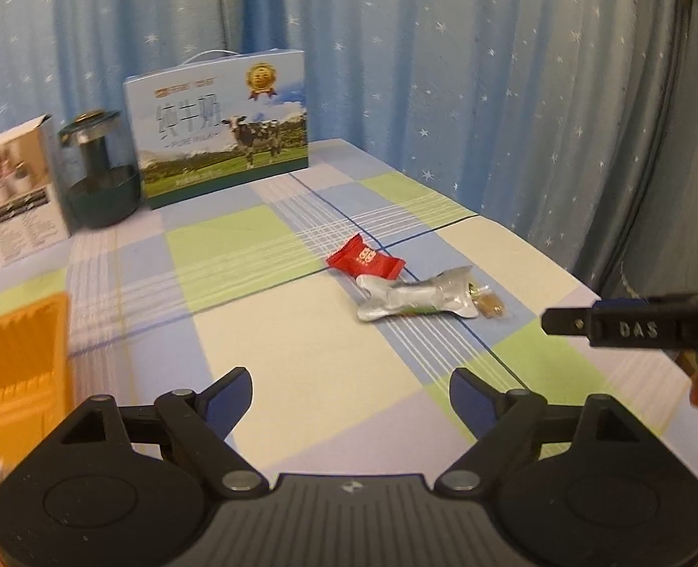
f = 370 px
pixel (x=231, y=329) compared to pixel (x=234, y=265), nearer - pixel (x=231, y=329)
pixel (x=58, y=145) compared to pixel (x=91, y=330), nearer - pixel (x=91, y=330)
pixel (x=51, y=413) compared to pixel (x=163, y=196), nearer - pixel (x=51, y=413)
pixel (x=618, y=65) distance from viewpoint - 68 cm
est. distance pixel (x=231, y=329) to pixel (x=234, y=265) - 10 cm
